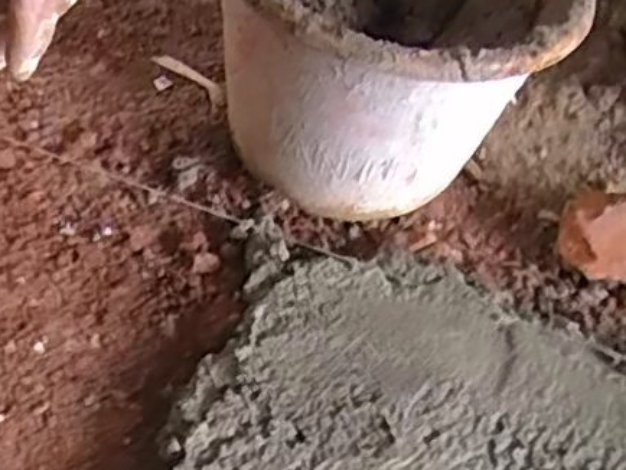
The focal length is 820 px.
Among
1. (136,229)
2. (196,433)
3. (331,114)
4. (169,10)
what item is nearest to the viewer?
(196,433)

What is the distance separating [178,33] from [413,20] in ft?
0.761

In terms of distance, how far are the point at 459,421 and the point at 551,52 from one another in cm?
23.2

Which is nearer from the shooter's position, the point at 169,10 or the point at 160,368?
the point at 160,368

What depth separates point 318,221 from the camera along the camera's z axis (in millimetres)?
638

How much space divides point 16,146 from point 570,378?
1.466 ft

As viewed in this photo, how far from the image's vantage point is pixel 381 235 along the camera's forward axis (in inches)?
25.30

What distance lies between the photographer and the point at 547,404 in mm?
541

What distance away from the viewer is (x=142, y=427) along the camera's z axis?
52.5 cm

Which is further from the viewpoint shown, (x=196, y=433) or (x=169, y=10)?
(x=169, y=10)

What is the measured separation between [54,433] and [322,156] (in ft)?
0.847

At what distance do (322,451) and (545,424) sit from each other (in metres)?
0.145

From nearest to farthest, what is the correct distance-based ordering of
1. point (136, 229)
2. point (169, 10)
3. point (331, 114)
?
point (331, 114), point (136, 229), point (169, 10)

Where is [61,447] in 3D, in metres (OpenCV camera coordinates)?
(-0.159, 0.134, 0.506)

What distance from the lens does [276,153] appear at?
594 millimetres

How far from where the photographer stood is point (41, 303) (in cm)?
55.9

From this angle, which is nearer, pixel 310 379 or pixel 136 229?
pixel 310 379

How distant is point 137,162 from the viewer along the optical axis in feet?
2.155

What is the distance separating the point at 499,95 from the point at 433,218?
0.153 meters

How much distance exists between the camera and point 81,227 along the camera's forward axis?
59.9cm

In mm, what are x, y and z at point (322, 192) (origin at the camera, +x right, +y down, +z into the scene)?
(6, -32, 613)

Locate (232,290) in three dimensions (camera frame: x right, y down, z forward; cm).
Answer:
(-5.6, 3.9, 57.3)

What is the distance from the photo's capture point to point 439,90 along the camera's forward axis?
50.6 centimetres
